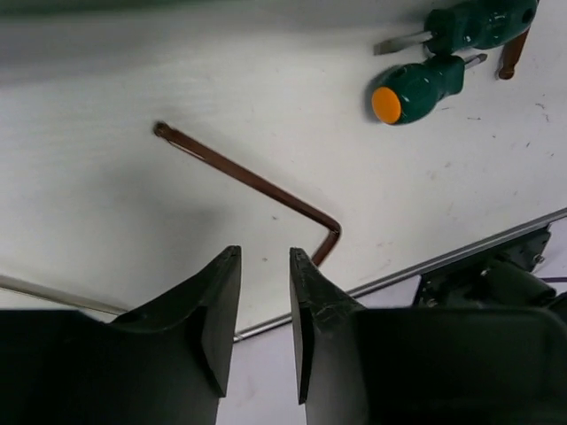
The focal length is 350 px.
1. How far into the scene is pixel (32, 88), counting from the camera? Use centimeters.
14.8 centimeters or so.
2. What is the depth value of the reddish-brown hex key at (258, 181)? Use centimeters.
21.7 centimeters from the camera.
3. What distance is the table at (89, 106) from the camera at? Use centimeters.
I'd say 16.1 centimeters.
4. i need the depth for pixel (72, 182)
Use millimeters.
About 174 millimeters.
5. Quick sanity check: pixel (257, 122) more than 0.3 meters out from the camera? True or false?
false
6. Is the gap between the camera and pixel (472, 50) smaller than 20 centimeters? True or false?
false
